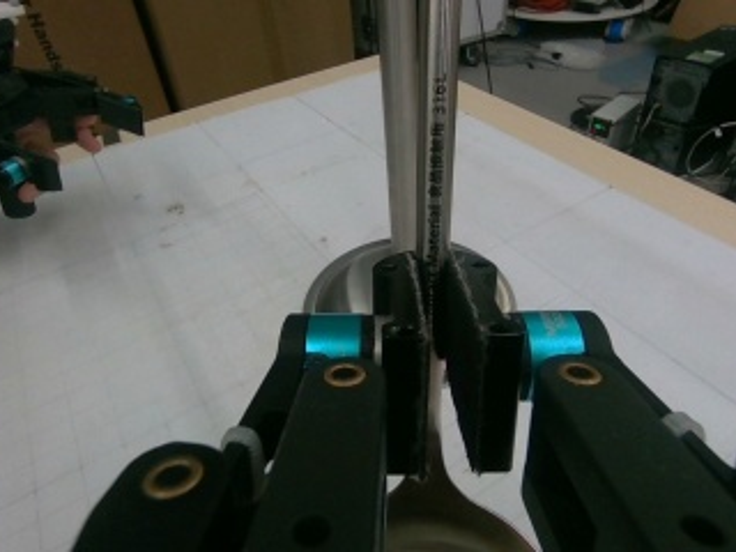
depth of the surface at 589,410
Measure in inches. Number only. 2.4
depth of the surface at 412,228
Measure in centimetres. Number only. 10.3
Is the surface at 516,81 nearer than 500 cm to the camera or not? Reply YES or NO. YES
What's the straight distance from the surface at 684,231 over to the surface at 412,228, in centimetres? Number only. 36.6
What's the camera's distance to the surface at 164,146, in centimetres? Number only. 57.5
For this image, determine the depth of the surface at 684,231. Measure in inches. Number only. 15.0
